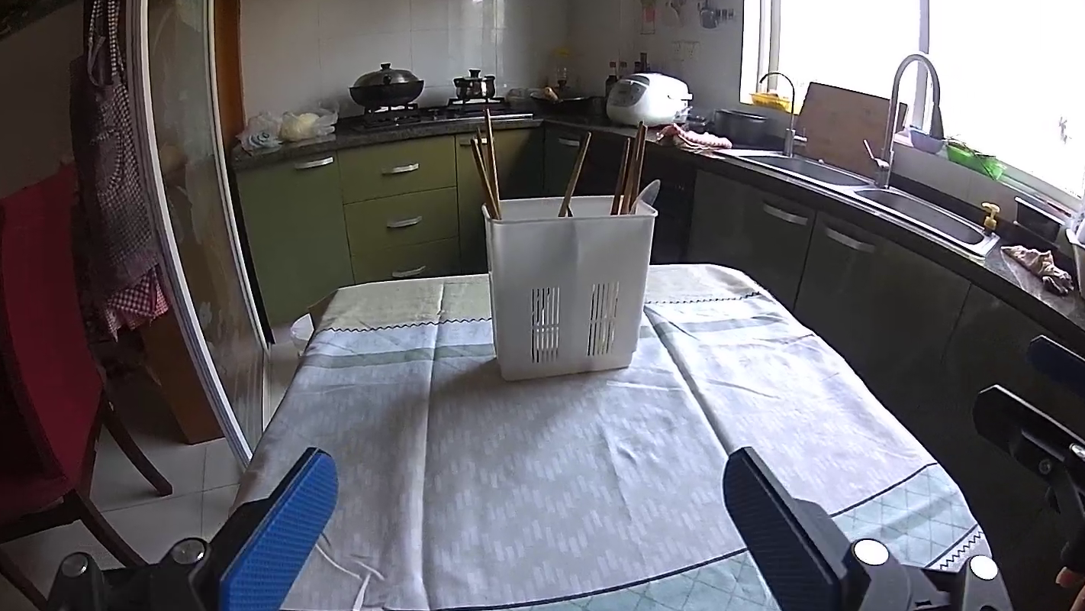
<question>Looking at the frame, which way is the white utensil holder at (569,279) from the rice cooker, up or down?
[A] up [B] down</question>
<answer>B</answer>
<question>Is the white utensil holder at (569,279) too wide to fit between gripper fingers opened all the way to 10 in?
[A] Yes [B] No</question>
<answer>B</answer>
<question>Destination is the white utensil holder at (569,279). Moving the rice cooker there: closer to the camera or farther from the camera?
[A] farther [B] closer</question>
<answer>B</answer>
